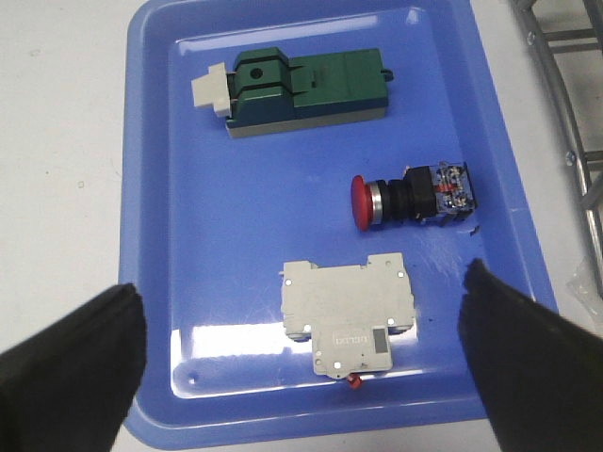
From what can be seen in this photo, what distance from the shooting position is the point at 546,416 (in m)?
0.080

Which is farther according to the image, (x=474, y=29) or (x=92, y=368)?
(x=474, y=29)

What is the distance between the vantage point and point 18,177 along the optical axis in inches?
14.25

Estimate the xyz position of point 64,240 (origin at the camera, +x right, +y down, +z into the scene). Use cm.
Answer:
(-17.4, 2.6, 34.1)

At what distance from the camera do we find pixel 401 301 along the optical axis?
0.270 meters

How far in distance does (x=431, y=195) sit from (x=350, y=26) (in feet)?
0.555

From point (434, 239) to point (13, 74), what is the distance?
1.216 feet

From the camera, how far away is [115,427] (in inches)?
3.66

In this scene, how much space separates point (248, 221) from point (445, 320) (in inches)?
5.84

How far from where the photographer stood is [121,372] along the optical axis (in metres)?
0.094

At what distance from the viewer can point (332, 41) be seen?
37.7 centimetres

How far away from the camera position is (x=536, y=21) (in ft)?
1.150

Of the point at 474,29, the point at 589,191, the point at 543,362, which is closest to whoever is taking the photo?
the point at 543,362

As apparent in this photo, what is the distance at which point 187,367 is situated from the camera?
300 millimetres

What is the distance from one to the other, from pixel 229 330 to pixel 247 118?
0.485 feet

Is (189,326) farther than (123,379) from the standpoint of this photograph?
Yes

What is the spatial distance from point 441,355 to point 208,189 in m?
0.195

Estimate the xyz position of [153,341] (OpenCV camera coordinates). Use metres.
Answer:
(-0.094, 0.086, 0.294)

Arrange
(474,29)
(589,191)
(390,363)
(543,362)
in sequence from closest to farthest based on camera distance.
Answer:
1. (543,362)
2. (390,363)
3. (589,191)
4. (474,29)

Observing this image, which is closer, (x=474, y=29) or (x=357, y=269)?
(x=357, y=269)

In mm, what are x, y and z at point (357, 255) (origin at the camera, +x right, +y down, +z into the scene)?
(38, 35, 317)

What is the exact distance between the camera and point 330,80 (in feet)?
1.083

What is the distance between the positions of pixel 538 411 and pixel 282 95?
0.260 m
